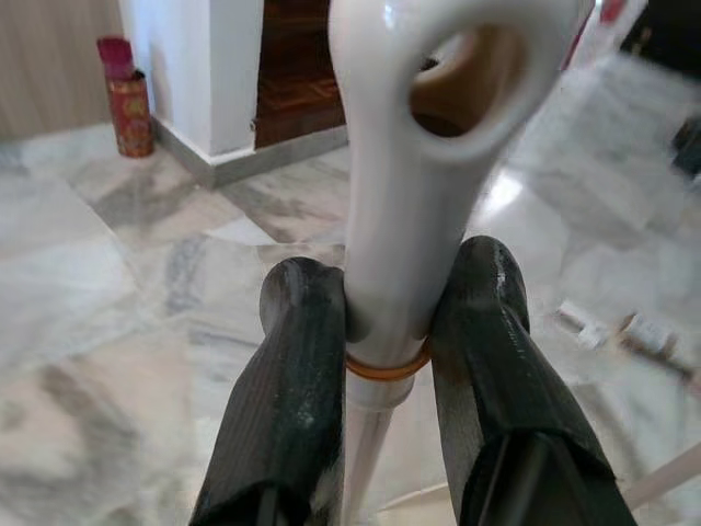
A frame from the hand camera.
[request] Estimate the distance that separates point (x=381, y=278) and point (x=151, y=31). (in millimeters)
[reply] 1345 millimetres.
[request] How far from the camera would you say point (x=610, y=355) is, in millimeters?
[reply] 1164 millimetres.
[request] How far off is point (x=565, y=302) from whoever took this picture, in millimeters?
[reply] 1220 millimetres.
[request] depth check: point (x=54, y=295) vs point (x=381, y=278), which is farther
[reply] Point (x=54, y=295).
